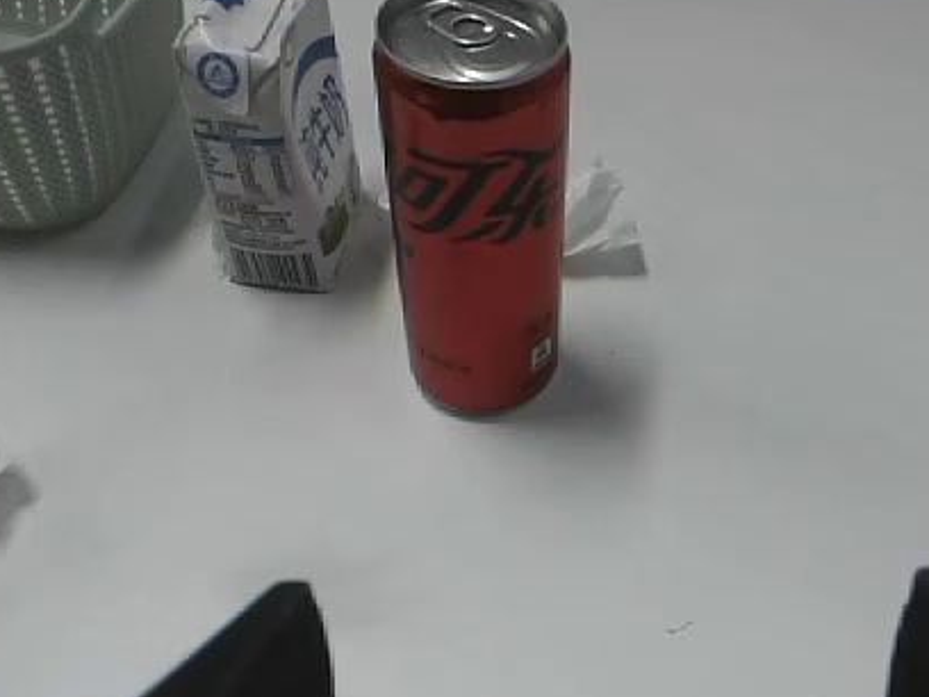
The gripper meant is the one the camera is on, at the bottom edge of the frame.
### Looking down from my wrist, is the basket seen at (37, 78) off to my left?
Yes

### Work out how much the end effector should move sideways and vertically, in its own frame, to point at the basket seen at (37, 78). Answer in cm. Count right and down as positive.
(-18.8, -2.6)

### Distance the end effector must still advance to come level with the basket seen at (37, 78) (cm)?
29.5

